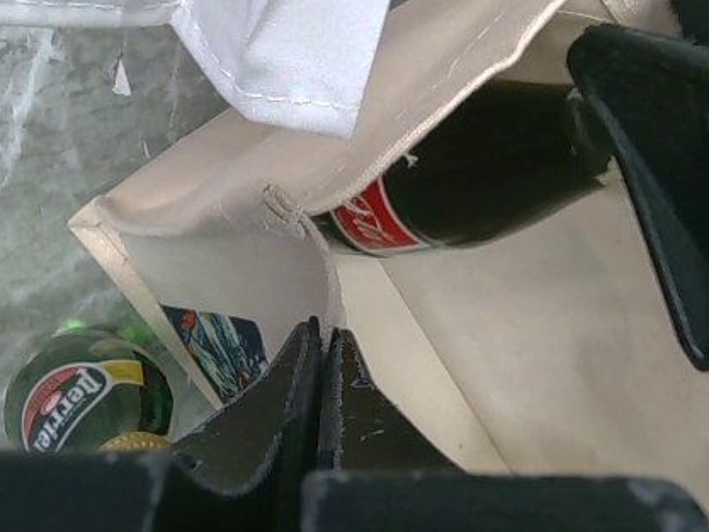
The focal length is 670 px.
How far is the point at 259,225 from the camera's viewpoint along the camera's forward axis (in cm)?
17.7

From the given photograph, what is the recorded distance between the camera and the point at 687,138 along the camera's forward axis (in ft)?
0.452

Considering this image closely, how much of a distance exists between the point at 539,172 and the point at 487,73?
6.8 centimetres

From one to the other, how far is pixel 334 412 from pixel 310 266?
7.2 cm

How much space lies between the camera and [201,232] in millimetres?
213

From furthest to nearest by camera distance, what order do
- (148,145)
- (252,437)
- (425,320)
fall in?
(425,320) > (148,145) > (252,437)

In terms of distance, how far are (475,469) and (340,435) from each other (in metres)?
0.402

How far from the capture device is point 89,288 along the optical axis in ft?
1.145

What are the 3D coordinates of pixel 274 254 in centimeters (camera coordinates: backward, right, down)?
(-17.9, -2.1, -0.3)

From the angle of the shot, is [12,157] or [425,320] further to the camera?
[425,320]

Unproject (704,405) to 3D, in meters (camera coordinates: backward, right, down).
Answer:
(-0.295, 0.156, 0.062)

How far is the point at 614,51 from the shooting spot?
142 mm

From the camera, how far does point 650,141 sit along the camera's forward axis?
0.145 m

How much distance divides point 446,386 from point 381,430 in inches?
14.52

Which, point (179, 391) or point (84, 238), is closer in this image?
point (84, 238)

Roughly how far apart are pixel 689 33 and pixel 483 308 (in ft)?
0.745

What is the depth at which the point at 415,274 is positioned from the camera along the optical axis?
0.411 metres

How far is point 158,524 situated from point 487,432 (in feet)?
1.478

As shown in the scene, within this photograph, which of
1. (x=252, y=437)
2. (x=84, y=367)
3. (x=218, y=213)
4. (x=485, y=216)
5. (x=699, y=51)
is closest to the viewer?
(x=252, y=437)

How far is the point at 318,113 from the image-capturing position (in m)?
0.103

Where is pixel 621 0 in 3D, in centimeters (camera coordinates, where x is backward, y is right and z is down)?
(-18.9, 7.6, -7.6)

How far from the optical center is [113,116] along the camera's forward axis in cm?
35.5

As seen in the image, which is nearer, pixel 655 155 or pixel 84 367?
pixel 655 155
